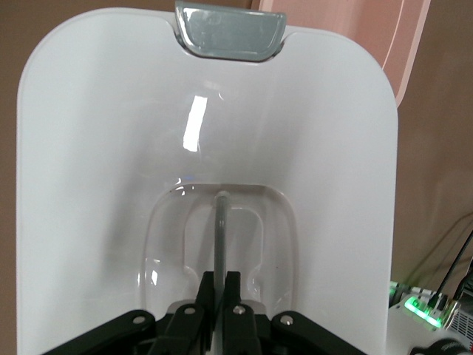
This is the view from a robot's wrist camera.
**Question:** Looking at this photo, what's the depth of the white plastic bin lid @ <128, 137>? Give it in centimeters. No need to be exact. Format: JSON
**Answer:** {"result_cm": 18}

